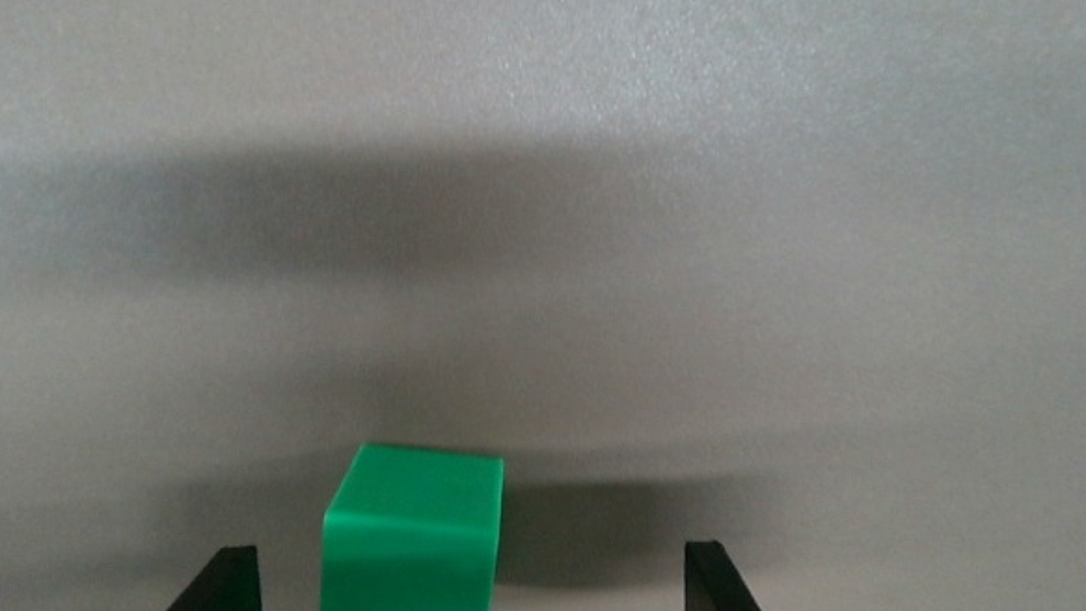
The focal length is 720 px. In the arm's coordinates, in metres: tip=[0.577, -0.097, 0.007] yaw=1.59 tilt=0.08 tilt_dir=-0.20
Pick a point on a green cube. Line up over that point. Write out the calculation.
Green cube: pixel (410, 533)
Going straight down, the gripper lands at: (473, 555)
Gap right in the picture ≈ -0.011 m
Gap up in the picture ≈ 0.016 m
Picture right, in the arm's axes = (cos(yaw), sin(yaw)) = (cos(1.59), sin(1.59)) = (-0.019, 1.000)
Picture up, in the arm's axes = (-sin(yaw), cos(yaw)) = (-1.000, -0.019)
Move = gap right * picture right + gap up * picture up = -0.011 * (-0.019, 1.000) + 0.016 * (-1.000, -0.019) = (-0.016, -0.011) m
Target = tip + move = (0.577, -0.097) + (-0.016, -0.011) = (0.561, -0.108) m
Length of the move = sqrt((-0.016)^2 + (-0.011)^2) = 0.019 m
Lined up before moving (within 0.02 m)? 0.019 < 0.02, so yes
